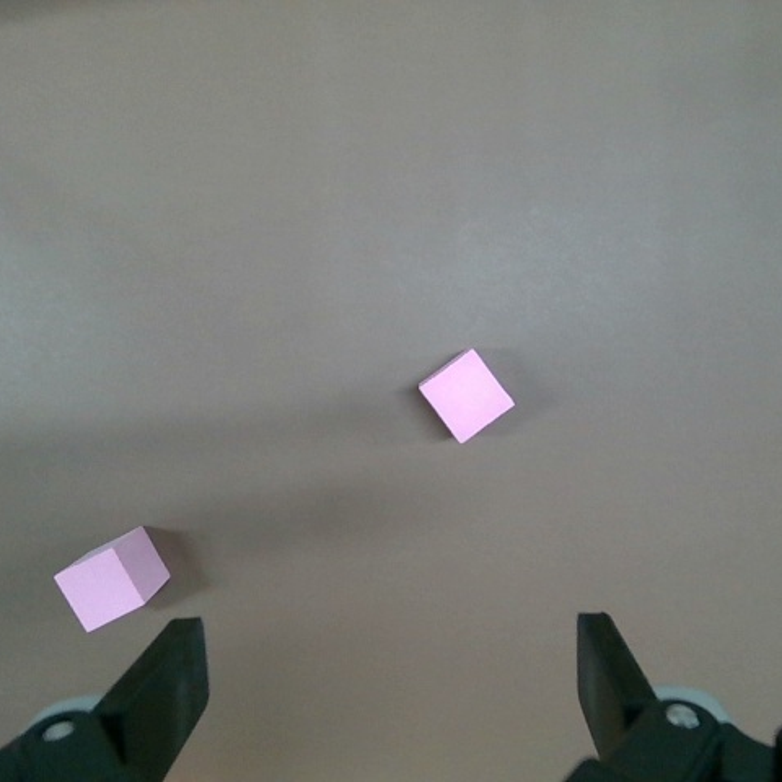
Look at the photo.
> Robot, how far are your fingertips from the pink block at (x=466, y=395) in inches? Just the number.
15.7
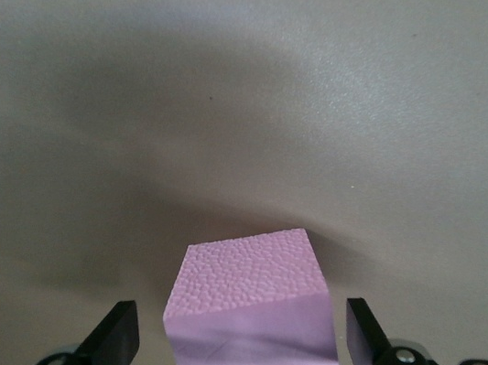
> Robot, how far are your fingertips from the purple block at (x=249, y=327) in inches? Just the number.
1.7
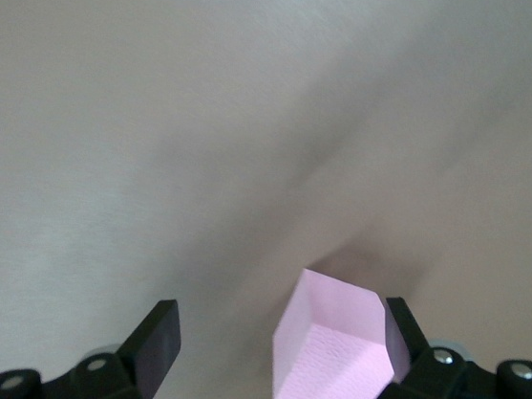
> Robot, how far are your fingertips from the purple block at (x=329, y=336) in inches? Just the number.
2.2
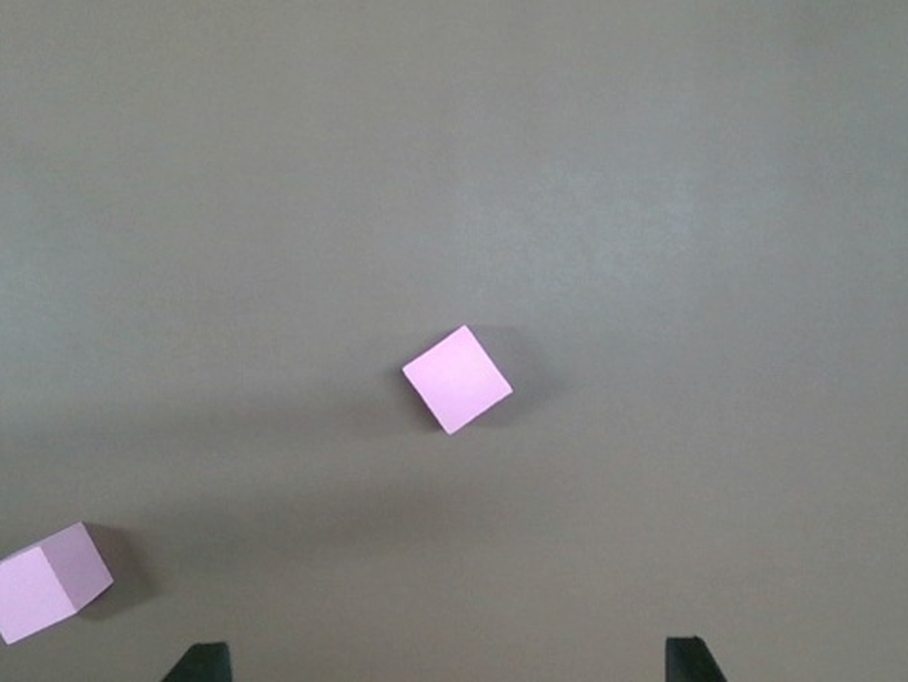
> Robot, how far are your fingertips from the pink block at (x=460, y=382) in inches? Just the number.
15.8
